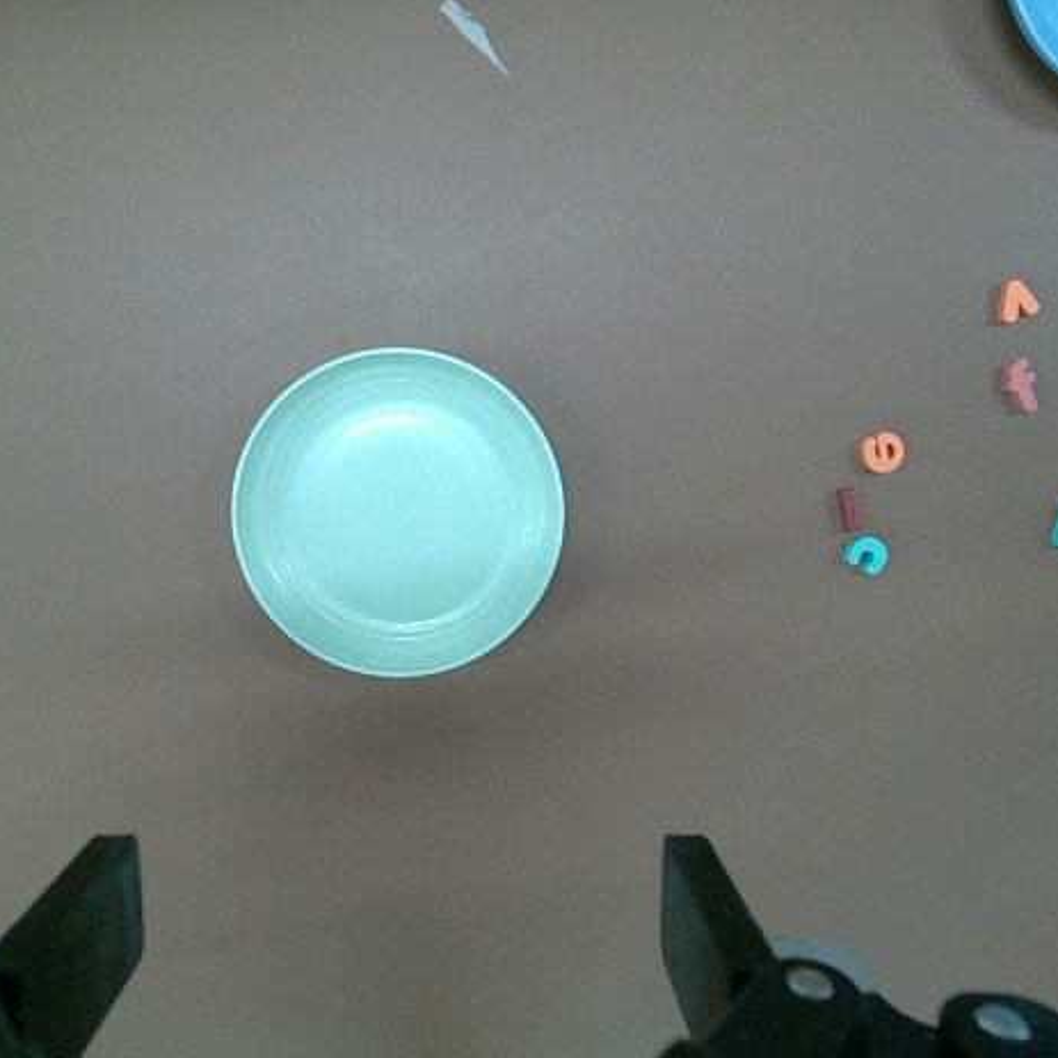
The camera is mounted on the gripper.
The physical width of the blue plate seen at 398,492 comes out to 19.8 centimetres.
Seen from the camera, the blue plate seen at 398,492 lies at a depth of 54.8 centimetres.
